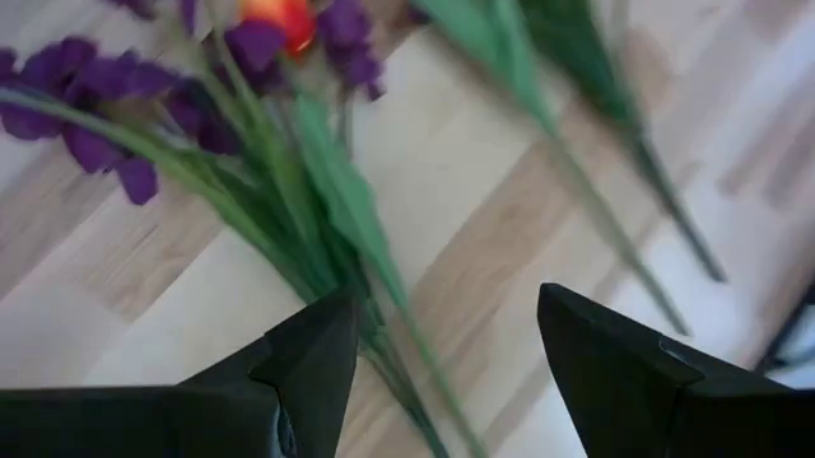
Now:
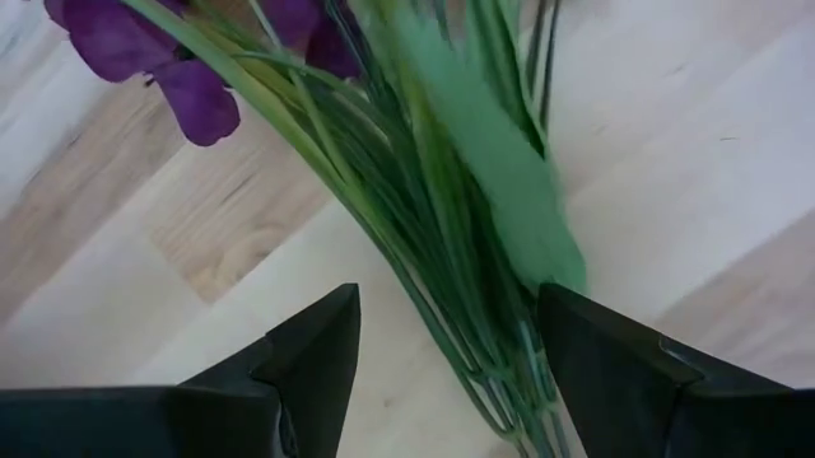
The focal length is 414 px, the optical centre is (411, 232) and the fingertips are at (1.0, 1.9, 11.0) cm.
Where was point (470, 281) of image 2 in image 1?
[326, 266]
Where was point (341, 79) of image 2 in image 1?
[221, 154]
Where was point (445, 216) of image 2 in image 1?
[304, 229]
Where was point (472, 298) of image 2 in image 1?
[328, 275]
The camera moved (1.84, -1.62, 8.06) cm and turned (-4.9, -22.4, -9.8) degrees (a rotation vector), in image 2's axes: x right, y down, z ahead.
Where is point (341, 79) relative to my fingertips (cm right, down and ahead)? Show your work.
In image 1: (221, 154)
Lens distortion: small
Corrected for the turn = (221, 154) rotated by (4.9, 22.4, 9.8) degrees = (410, 109)
Shift in x = 410 − 341 = 69 px
Pixels from centre = 410 − 411 = -1 px
Depth = (focal length × move right − pixels from centre × move ahead) / shift = (414 × 1.84 − (-1) × 8.06) / 69 = (761.76 − (-8.06)) / 69 = 769.82 / 69 = 11.2 cm
Right of the camera = (x − centre x) × depth / focal length = (341 − 411) × 11.2 / 414 = -1.9 cm
Down from the camera = (y − centre y) × depth / focal length = (79 − 232) × 11.2 / 414 = -4.1 cm
Offset = (right, down, depth) − fingertips = (-1.9, -4.1, 11.2) − (1.0, 1.9, 11.0) = (-2.9, -6.0, 0.2) cm
Between the fingers? no
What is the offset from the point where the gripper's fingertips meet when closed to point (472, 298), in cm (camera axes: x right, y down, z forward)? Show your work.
In image 1: (328, 275)
Lens distortion: small
Corrected for the turn = (328, 275) rotated by (4.9, 22.4, 9.8) degrees = (488, 238)
Shift in y = 238 − 298 = -60 px
Pixels from centre = 238 − 232 = 6 px
Depth = (focal length × move down − pixels from centre × move ahead) / shift = (414 × (-1.62) − 6 × 8.06) / (-60) = (-670.68 − 48.36) / (-60) = -719.04 / (-60) = 12.0 cm
Right of the camera = (x − centre x) × depth / focal length = (472 − 411) × 12.0 / 414 = 1.8 cm
Down from the camera = (y − centre y) × depth / focal length = (298 − 232) × 12.0 / 414 = 1.9 cm
Offset = (right, down, depth) − fingertips = (1.8, 1.9, 12.0) − (1.0, 1.9, 11.0) = (0.8, 0.0, 1.0) cm
Between the fingers? maybe
